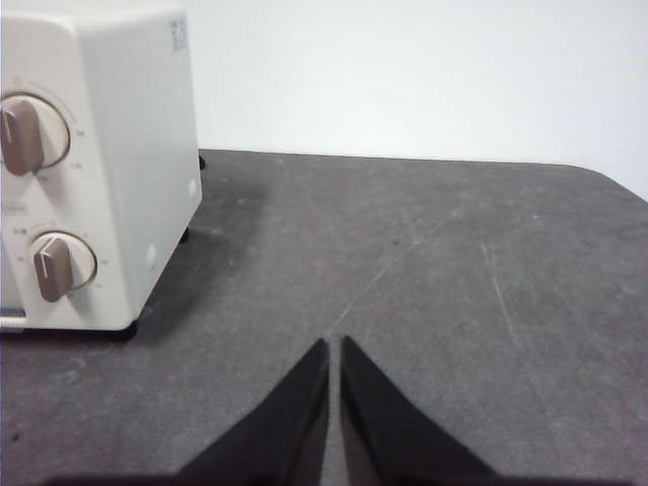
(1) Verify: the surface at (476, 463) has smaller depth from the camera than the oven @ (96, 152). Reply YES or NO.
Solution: YES
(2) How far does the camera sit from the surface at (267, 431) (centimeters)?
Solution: The surface at (267, 431) appears at a camera distance of 8 cm.
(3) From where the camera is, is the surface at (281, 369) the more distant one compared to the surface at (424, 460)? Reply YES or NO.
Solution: YES
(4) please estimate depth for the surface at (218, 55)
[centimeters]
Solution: The distance between the lens and the surface at (218, 55) is 64 cm.
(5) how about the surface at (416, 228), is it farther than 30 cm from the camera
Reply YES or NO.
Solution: YES
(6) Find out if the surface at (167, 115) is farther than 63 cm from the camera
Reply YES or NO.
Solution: NO
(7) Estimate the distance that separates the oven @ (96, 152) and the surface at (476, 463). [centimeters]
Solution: Between the oven @ (96, 152) and the surface at (476, 463), the distance is 23 cm.
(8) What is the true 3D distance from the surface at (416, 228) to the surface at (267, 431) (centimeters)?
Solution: Taking depth into account, the surface at (416, 228) and the surface at (267, 431) are 45 cm apart.
